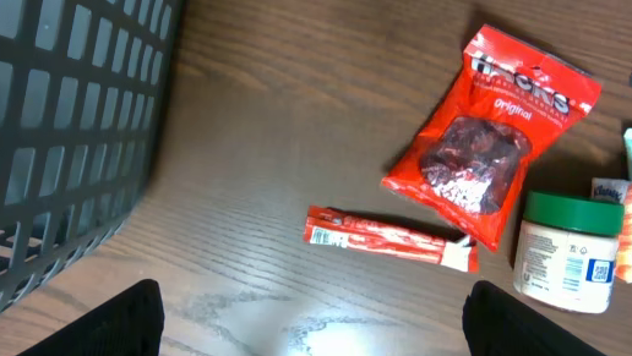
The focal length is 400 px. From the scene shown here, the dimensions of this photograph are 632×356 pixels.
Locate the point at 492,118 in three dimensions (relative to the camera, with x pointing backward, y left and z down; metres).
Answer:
(-0.321, -0.143, -0.049)

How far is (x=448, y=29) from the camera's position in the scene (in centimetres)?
34.4

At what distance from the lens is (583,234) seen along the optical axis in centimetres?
29.1

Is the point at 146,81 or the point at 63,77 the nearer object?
the point at 63,77

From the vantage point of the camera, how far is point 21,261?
0.198 meters

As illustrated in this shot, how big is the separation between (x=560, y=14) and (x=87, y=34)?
36.3cm

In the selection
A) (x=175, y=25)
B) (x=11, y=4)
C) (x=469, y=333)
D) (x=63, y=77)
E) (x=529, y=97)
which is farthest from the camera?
(x=175, y=25)

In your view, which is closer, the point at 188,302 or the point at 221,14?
the point at 221,14

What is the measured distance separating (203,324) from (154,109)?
0.672ft

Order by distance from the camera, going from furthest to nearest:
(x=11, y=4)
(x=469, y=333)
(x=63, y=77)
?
(x=63, y=77) → (x=11, y=4) → (x=469, y=333)

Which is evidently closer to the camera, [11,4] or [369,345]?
[11,4]

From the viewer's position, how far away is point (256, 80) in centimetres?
35.6

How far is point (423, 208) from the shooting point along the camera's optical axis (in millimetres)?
358

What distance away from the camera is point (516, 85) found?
1.037ft

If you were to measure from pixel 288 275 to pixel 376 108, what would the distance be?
17.3cm

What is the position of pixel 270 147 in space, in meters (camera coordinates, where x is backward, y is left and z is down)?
(-0.361, 0.042, -0.028)

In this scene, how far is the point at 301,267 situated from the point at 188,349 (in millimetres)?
137

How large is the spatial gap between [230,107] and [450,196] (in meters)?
0.206

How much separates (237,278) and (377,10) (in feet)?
0.902

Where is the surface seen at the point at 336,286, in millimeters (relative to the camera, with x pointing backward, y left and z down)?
(-370, -18, 100)

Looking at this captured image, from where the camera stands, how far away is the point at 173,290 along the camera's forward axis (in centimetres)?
37.8

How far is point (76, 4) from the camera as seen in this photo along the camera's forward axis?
0.611ft

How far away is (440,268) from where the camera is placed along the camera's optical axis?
1.193ft
